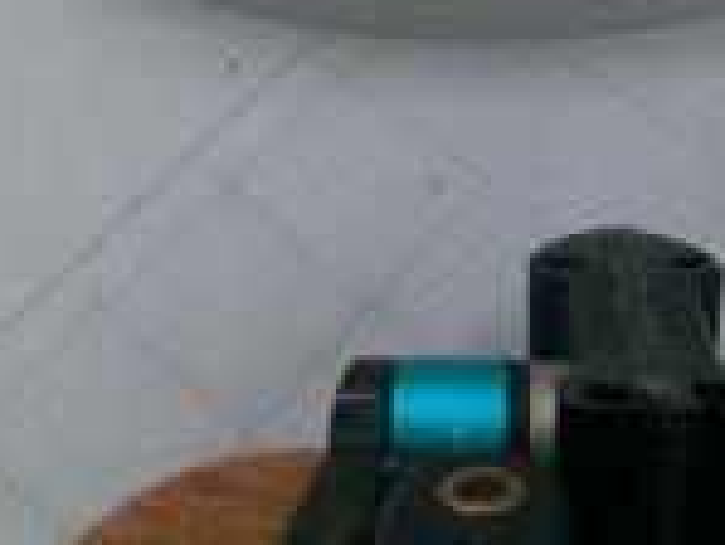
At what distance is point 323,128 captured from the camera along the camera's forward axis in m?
0.129

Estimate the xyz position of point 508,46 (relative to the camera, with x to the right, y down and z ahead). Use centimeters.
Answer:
(1.8, -2.8, 13.0)

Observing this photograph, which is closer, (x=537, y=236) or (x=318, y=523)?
(x=318, y=523)

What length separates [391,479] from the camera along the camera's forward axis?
78mm

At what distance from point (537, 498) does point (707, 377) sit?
1.6 cm

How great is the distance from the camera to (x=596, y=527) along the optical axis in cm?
7.0

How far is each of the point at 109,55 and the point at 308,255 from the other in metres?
0.040

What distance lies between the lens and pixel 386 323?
116 millimetres

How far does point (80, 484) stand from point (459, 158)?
0.179 ft

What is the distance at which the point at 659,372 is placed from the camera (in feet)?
0.232

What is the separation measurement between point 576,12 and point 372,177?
0.104ft

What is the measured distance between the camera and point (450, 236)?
0.393 ft

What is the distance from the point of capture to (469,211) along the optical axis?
121 millimetres

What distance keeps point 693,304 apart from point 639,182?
0.138ft

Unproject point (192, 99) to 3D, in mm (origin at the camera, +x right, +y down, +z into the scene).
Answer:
(-20, -21, 134)

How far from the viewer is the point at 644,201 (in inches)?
4.63

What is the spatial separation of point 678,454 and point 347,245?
0.060m

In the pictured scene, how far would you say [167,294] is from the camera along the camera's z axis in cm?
12.2

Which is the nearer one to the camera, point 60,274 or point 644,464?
point 644,464

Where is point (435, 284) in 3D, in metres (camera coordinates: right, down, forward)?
(0.008, 0.001, 0.117)
